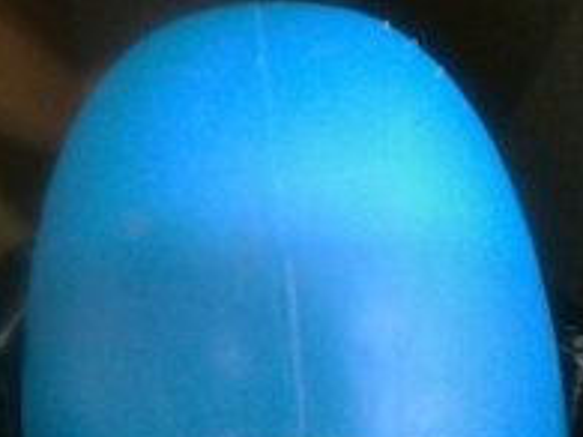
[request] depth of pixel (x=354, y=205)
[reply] 2.6 inches
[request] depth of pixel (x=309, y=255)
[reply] 2.5 inches
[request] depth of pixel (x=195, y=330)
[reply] 2.5 inches
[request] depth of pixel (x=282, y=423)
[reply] 2.4 inches
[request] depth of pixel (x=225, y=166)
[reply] 2.6 inches
